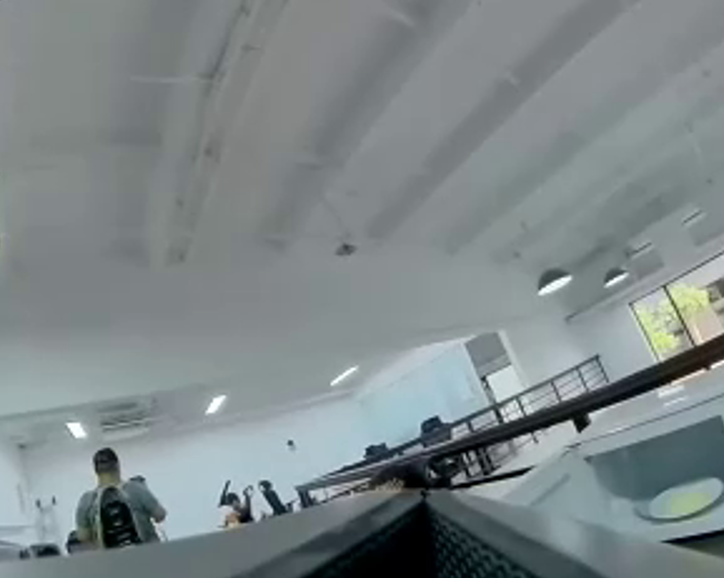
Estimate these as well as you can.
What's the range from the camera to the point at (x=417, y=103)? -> Roughly 338.2 centimetres
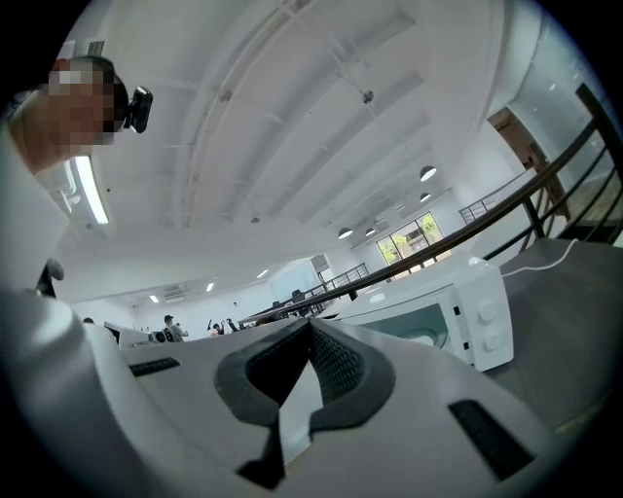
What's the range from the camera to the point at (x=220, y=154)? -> Roughly 215.3 centimetres
